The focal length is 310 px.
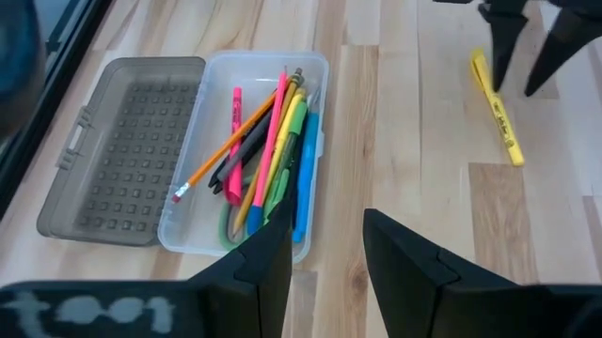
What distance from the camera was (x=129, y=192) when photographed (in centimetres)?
32.3

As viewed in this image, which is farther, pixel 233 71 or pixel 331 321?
pixel 233 71

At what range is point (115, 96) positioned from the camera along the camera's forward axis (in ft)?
1.211

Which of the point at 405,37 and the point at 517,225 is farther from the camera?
the point at 405,37

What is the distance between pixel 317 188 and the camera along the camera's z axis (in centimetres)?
30.0

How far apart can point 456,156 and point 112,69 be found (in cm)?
40.2

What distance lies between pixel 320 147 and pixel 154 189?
182 mm

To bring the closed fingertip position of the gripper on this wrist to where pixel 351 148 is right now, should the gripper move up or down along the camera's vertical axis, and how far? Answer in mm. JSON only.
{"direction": "up", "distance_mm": 43}

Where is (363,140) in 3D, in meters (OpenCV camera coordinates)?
(0.062, -0.033, 0.313)

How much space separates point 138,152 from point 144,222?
0.278ft

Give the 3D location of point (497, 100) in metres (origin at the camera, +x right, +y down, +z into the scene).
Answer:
(0.196, -0.072, 0.305)

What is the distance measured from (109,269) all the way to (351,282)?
9.23 inches

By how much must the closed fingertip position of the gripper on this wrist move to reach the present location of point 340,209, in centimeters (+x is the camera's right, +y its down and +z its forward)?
(2.5, 1.6, 17.9)

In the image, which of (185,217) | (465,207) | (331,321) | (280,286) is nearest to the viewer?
(280,286)

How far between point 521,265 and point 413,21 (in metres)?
0.289

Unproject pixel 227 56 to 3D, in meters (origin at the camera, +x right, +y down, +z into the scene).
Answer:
(-0.084, -0.127, 0.334)

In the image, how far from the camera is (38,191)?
346 millimetres

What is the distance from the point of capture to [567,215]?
0.848 ft

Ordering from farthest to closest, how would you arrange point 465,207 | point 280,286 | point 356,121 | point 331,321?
point 356,121 > point 465,207 > point 331,321 > point 280,286

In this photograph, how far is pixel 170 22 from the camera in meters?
0.426

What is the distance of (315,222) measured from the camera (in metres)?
0.288

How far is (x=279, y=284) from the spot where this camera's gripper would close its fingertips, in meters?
0.037

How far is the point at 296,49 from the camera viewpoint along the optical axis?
1.226 feet

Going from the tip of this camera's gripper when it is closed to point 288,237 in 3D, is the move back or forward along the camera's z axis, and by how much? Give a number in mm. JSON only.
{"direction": "back", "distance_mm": 22}

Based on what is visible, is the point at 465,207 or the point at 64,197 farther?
the point at 64,197

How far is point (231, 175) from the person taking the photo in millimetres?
289

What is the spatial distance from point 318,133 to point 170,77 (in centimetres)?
21.7
